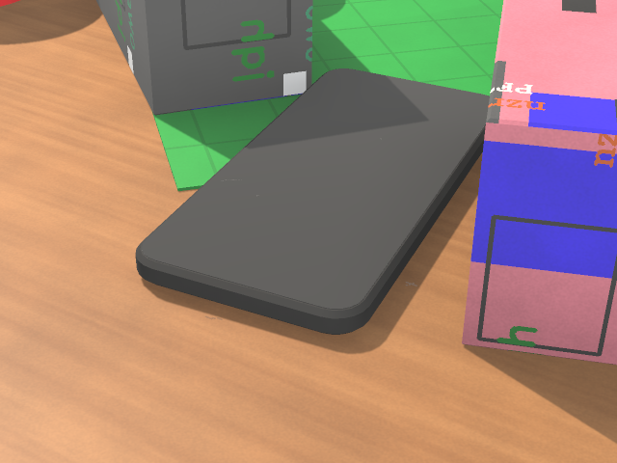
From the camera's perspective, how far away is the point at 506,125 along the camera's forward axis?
0.243m

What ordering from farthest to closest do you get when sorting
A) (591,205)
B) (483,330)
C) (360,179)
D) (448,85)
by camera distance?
(448,85), (360,179), (483,330), (591,205)

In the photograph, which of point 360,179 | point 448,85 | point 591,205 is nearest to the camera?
point 591,205

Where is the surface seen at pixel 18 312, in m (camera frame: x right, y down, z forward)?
(-0.080, 0.022, 0.291)

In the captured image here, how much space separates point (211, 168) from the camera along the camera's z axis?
35.7cm

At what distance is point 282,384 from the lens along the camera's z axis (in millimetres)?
266

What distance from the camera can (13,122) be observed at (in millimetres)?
387

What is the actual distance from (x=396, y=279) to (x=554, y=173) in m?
0.068

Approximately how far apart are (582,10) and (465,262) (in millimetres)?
80

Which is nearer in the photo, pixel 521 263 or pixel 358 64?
pixel 521 263

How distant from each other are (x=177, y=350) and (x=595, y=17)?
149 mm

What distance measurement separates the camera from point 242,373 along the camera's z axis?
270 millimetres

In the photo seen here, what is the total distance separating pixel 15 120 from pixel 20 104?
0.043ft

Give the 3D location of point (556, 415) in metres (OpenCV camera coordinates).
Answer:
(0.061, 0.045, 0.257)

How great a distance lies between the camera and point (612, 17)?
0.298 metres

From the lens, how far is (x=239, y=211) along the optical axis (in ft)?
1.044

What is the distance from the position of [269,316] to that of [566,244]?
8.1 centimetres

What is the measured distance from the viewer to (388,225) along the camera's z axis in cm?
31.2

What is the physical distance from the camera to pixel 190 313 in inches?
11.44

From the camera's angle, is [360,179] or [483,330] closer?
[483,330]

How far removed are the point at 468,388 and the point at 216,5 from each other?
178 millimetres

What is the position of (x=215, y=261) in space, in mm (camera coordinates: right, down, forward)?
(-26, 9, 296)
